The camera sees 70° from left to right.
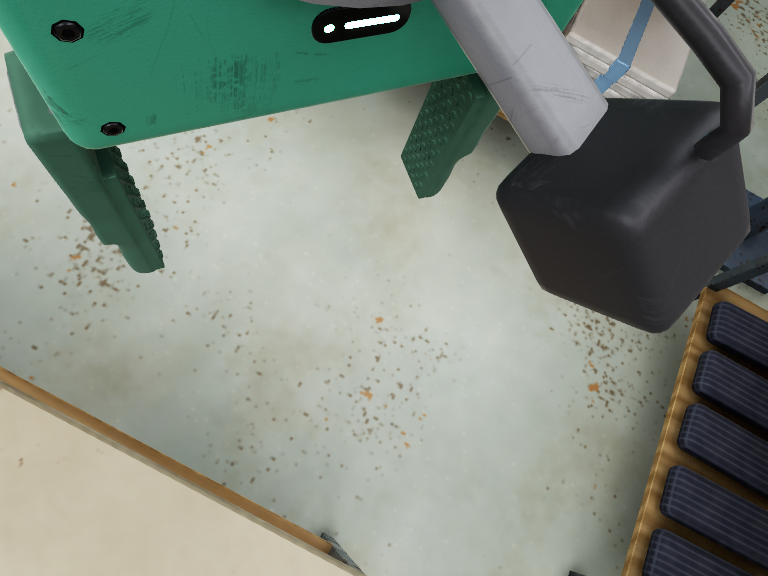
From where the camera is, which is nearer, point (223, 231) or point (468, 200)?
point (223, 231)

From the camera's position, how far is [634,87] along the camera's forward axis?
1.332 metres

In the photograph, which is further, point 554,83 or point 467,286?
point 467,286

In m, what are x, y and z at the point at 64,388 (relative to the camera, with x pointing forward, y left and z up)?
(1.260, 0.740, -0.233)

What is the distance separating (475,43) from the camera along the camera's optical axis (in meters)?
0.078

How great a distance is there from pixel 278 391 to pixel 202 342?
225mm

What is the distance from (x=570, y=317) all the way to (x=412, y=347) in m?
0.486

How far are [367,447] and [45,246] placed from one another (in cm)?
94.1

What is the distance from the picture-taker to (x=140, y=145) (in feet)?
4.846

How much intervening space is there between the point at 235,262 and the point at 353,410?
49.3 centimetres

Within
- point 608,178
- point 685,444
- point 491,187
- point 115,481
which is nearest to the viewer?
point 608,178

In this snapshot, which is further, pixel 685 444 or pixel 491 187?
pixel 491 187

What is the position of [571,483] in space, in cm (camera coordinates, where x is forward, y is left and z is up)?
(143.0, -49.3, -51.4)

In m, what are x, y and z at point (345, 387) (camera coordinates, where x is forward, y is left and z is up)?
(1.389, 0.098, -0.254)

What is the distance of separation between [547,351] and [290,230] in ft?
2.598

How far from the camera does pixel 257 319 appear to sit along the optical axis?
139.7 cm

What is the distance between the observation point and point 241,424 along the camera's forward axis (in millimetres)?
1313

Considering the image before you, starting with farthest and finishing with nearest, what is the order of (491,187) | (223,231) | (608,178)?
(491,187) > (223,231) > (608,178)

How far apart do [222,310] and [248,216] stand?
27.1 centimetres

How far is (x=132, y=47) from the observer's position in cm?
8.5

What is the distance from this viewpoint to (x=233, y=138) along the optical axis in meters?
1.538

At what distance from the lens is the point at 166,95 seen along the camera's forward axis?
98 mm

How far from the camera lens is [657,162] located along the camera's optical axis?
0.065 meters
